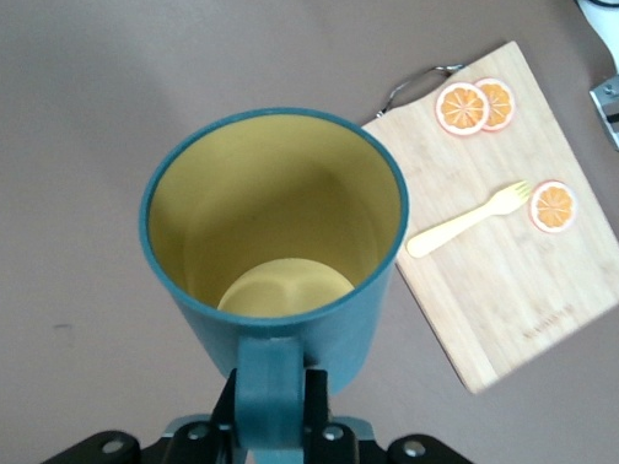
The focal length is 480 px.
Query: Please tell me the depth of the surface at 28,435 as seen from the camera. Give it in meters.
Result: 0.513 m
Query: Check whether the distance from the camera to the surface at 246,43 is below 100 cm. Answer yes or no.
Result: Yes
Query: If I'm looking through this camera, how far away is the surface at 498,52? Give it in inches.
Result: 20.8 in
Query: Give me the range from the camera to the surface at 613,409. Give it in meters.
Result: 0.585 m
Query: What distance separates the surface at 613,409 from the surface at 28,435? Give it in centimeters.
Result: 68.8 cm
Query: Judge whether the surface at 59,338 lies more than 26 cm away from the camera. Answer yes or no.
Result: Yes
